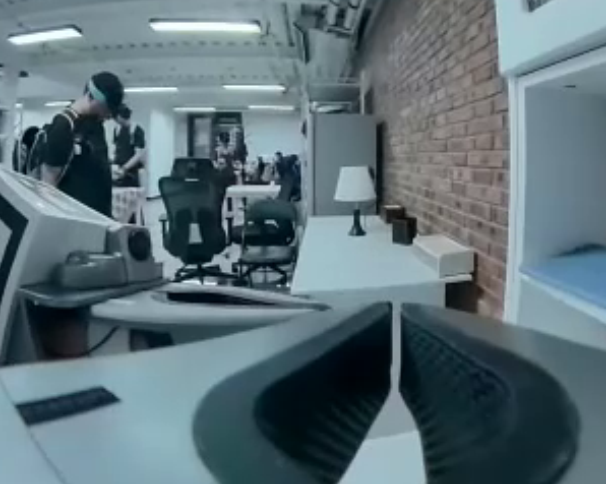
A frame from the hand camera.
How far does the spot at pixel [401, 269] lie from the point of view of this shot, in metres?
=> 1.121
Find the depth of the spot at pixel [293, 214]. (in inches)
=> 110.7
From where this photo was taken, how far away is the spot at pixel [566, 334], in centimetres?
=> 35.6
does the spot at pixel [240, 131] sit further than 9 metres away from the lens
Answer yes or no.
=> no
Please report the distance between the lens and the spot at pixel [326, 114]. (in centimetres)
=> 228.2
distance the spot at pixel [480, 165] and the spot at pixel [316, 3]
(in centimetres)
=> 256.9
